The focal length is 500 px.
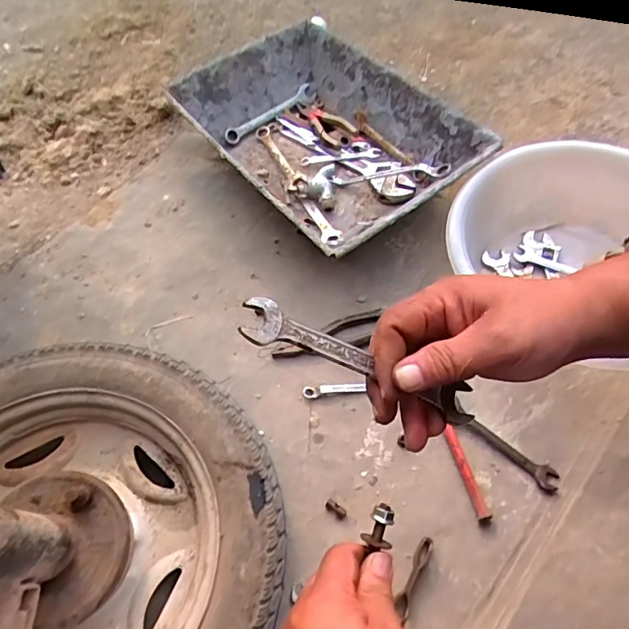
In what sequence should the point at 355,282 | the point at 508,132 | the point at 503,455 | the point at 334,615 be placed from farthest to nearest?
1. the point at 508,132
2. the point at 355,282
3. the point at 503,455
4. the point at 334,615

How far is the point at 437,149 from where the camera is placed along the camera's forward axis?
761mm

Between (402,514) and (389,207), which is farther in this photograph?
(389,207)

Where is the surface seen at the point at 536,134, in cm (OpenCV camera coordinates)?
(37.5, -30.5, 84.6)

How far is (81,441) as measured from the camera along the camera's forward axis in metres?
0.57

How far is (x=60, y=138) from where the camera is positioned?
0.96 metres

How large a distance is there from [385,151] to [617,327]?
0.65m

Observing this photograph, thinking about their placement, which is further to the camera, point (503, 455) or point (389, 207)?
point (389, 207)

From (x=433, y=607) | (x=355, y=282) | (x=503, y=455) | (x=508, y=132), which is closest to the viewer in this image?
(x=433, y=607)

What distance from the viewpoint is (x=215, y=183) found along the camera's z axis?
2.877ft

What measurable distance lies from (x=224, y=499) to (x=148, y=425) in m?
0.13

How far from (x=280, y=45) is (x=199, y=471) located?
764 mm

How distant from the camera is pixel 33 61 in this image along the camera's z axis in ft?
3.48

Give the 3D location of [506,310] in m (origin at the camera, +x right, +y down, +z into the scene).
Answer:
(0.107, -0.002, 0.278)

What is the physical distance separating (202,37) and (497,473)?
1076 mm

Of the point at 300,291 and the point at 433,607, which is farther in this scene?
the point at 300,291

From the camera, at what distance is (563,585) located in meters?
0.53

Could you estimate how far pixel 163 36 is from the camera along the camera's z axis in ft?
3.68

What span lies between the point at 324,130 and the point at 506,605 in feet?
2.48

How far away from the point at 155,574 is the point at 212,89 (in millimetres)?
766

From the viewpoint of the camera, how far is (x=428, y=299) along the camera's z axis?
0.964 ft

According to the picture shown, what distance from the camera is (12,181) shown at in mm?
886

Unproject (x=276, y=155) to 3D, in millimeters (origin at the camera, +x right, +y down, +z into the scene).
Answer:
(-66, -277, 869)
